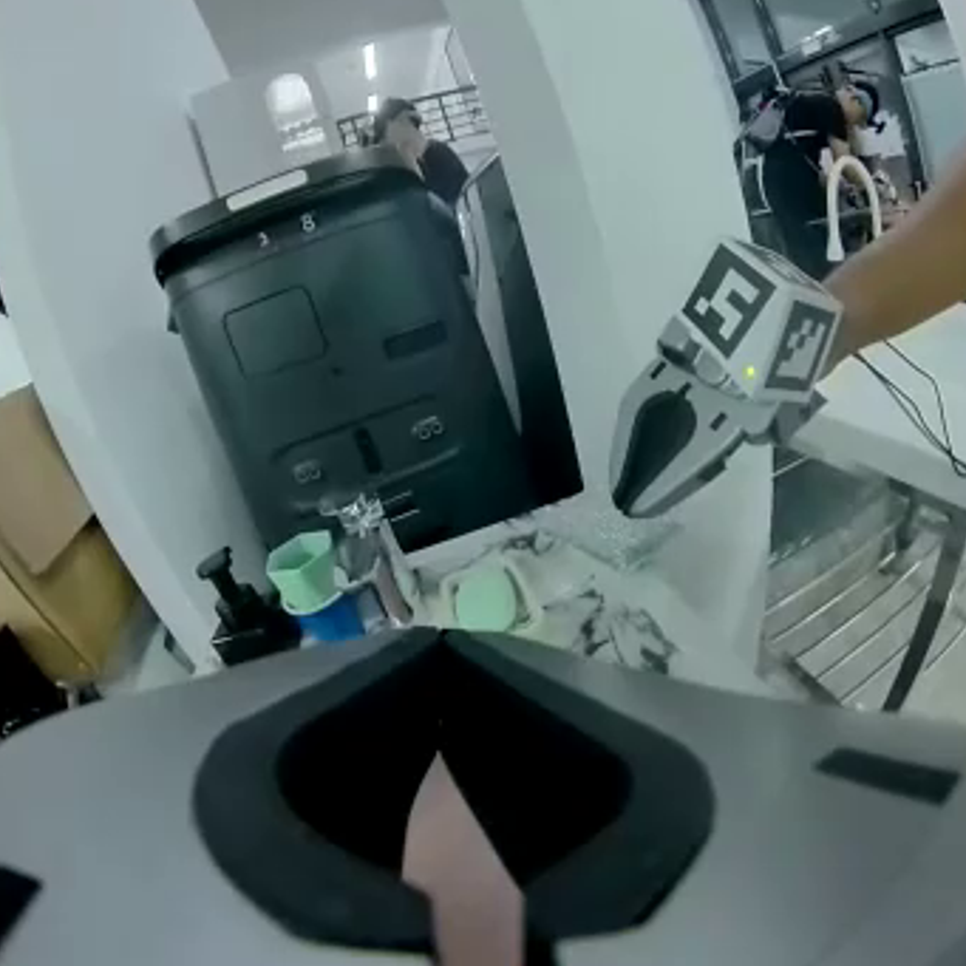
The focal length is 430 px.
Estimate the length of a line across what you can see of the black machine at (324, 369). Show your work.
True size ≈ 52.0 cm
Endpoints: (210, 407), (476, 319)
Apparent size = √((476 − 210)² + (407 − 319)²) = 280 px
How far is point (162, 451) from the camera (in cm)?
79.0
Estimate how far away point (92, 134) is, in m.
0.727
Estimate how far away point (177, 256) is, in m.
0.630
